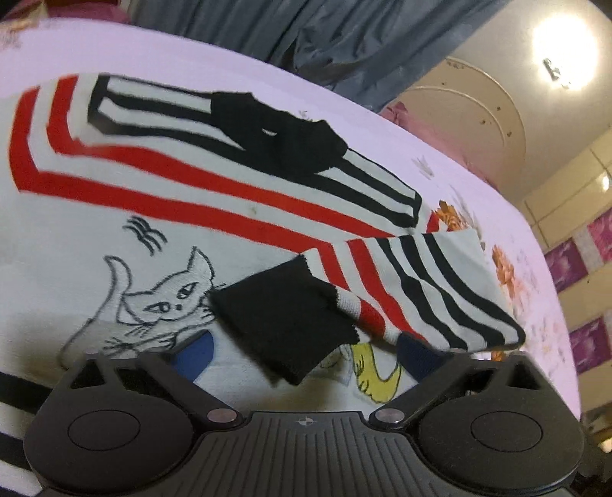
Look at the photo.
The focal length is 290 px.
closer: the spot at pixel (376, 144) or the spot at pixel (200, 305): spot at pixel (200, 305)
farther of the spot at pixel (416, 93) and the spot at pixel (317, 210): spot at pixel (416, 93)
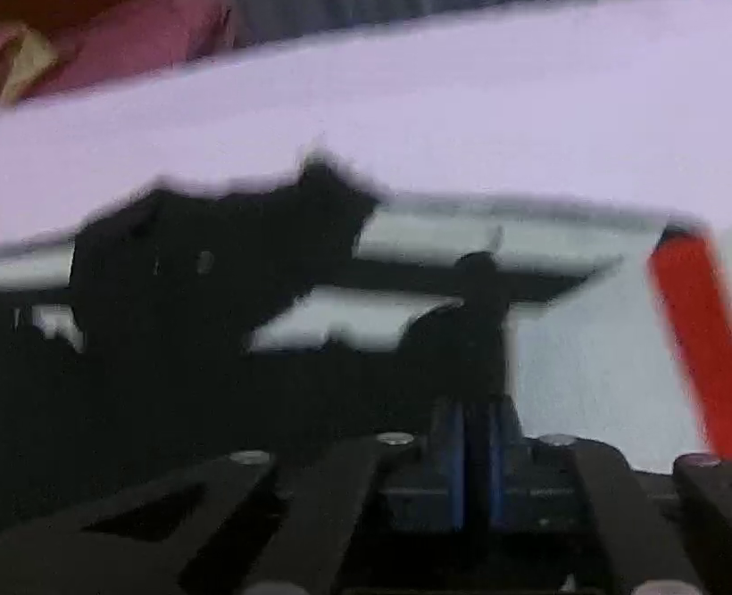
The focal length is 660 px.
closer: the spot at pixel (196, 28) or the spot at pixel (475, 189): spot at pixel (475, 189)
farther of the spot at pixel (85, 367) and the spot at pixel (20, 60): spot at pixel (20, 60)
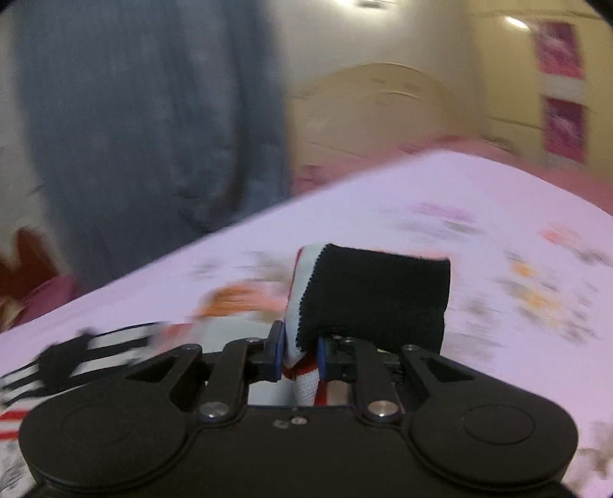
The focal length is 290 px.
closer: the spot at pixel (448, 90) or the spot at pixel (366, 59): spot at pixel (366, 59)
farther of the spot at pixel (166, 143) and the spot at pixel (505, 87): spot at pixel (505, 87)
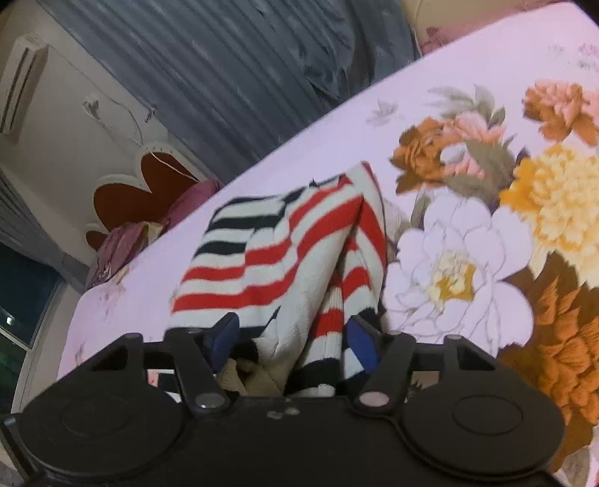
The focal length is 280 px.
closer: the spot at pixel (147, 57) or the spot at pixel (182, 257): spot at pixel (182, 257)
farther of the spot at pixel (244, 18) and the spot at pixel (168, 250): spot at pixel (244, 18)
